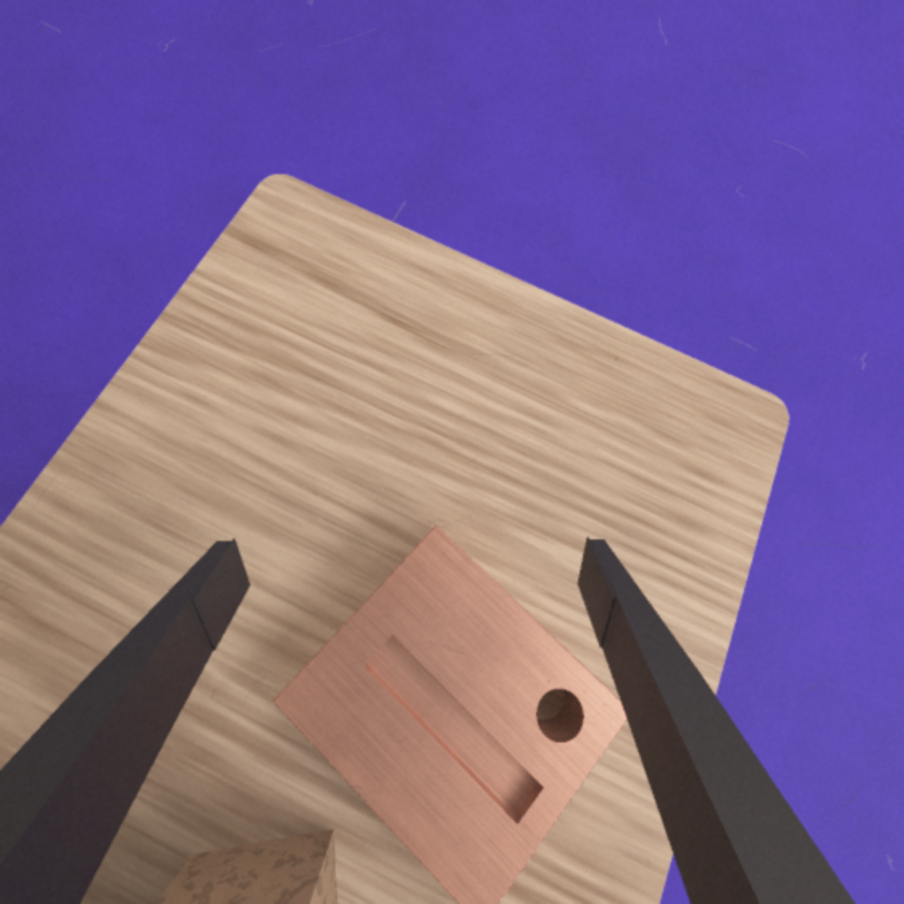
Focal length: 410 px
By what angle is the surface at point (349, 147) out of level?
0°

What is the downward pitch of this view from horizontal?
76°

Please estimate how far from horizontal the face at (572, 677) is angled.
0°

